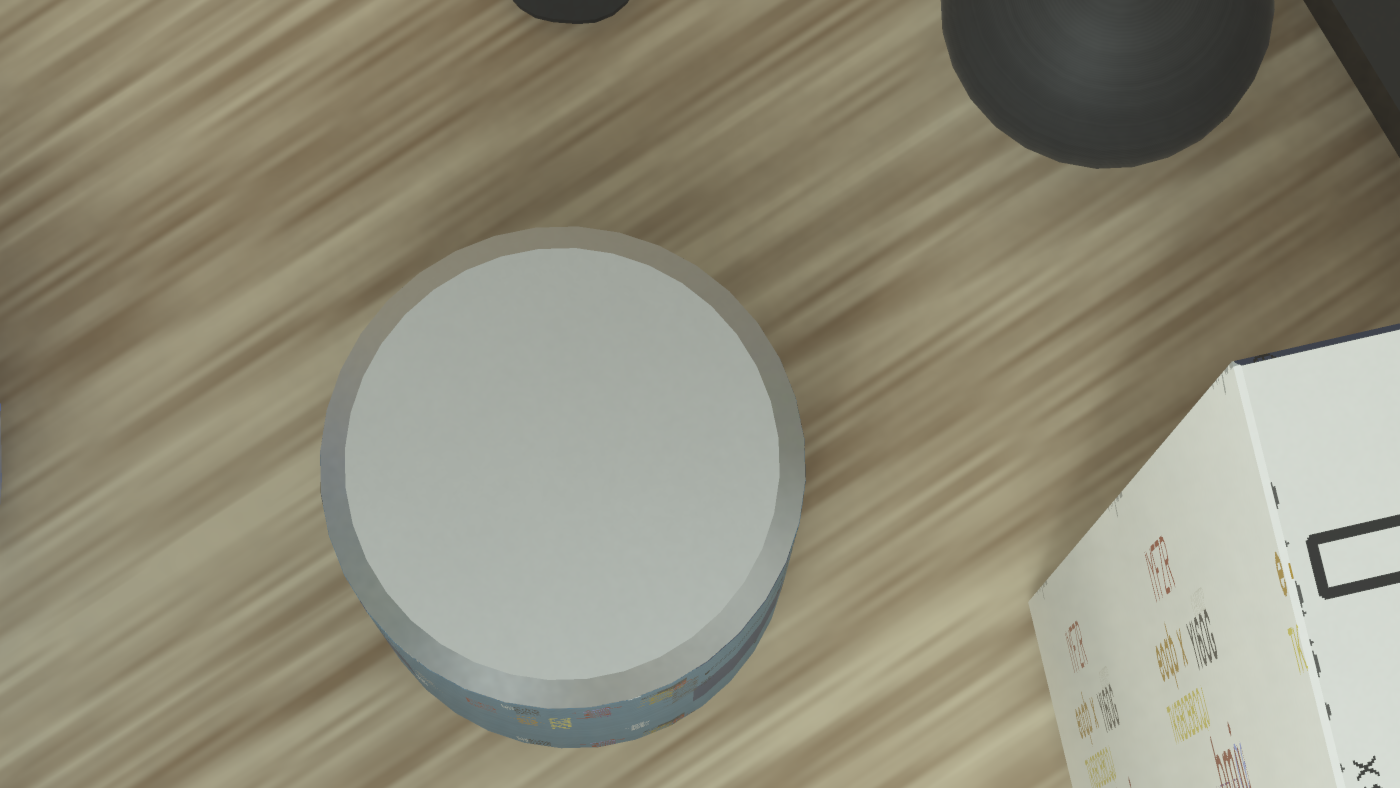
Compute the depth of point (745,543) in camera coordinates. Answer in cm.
around 72.9 cm

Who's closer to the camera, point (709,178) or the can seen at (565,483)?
the can seen at (565,483)

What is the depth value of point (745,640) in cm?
around 76.8 cm

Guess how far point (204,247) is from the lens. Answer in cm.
around 84.5 cm

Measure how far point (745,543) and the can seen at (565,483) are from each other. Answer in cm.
around 2.9 cm

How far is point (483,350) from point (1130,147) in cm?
around 13.6 cm

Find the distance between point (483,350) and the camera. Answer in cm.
around 73.2 cm

